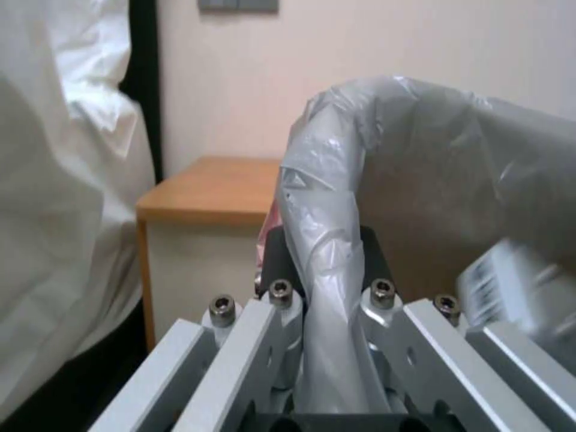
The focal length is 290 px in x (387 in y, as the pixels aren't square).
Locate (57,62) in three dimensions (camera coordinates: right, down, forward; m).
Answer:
(-0.329, -0.164, 0.414)

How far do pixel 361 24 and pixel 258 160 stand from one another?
1.011 ft

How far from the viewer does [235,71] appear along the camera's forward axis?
638 millimetres

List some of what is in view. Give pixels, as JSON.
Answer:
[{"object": "bag", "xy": [327, 252]}]

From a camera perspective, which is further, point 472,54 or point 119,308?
point 472,54

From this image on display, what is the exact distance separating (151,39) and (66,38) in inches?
7.23

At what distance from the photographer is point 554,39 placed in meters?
0.632

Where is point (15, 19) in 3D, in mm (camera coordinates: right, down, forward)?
(-145, -78, 154)

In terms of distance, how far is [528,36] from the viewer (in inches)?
24.83

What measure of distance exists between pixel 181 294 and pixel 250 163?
28.1 centimetres

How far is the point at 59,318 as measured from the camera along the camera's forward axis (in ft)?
0.782

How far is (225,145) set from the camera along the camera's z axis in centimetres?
67.2

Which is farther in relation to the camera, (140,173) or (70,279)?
(140,173)

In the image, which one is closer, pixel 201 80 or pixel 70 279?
pixel 70 279

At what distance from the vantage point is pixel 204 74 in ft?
2.093

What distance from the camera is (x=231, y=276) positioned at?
1.265 ft

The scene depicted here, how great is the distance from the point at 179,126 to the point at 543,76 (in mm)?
820

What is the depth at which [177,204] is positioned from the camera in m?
0.364
